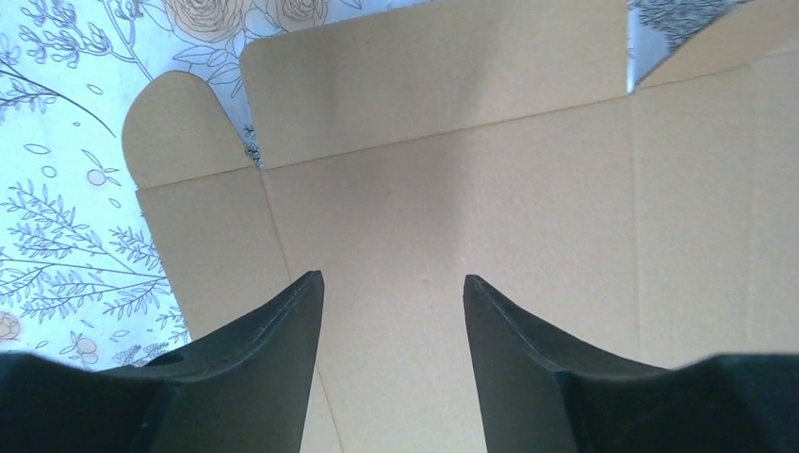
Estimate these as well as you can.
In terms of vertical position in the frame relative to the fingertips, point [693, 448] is further down.
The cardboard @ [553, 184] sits 0.103 m from the gripper's fingertips.
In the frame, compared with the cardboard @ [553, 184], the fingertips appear lower.
